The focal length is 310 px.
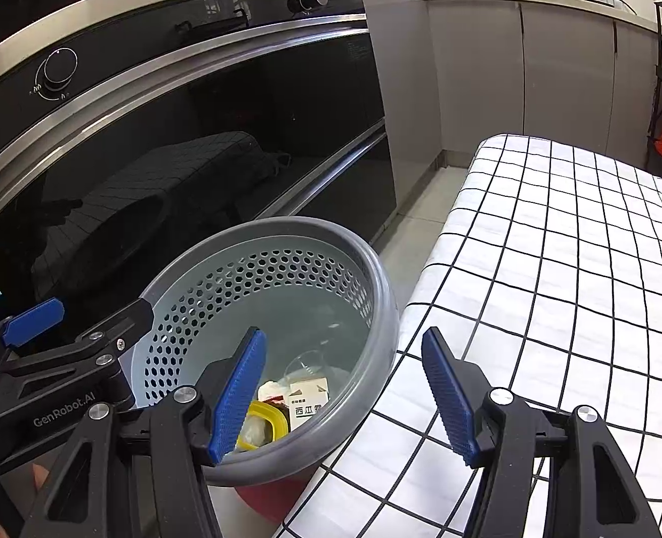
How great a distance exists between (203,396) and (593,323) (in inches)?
10.37

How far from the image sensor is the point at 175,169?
36.1cm

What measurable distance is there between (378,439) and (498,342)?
0.108 meters

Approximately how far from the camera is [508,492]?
0.041 meters

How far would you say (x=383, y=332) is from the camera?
0.200m

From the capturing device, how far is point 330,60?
0.527 m

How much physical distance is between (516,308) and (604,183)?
0.945 feet

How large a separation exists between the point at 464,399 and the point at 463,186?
0.340 meters

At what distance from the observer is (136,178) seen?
31.9cm

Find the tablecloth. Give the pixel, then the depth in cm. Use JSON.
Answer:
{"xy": [594, 297], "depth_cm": 19.3}

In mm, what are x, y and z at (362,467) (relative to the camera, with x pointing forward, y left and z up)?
(158, -17, -118)

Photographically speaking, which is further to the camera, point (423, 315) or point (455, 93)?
point (455, 93)

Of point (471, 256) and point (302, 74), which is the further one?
point (302, 74)

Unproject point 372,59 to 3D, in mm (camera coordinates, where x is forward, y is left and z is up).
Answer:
(640, -99, 518)

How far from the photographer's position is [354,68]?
0.595 metres

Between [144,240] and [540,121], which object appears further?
[540,121]

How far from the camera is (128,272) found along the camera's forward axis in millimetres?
345

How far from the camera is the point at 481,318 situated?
8.42 inches
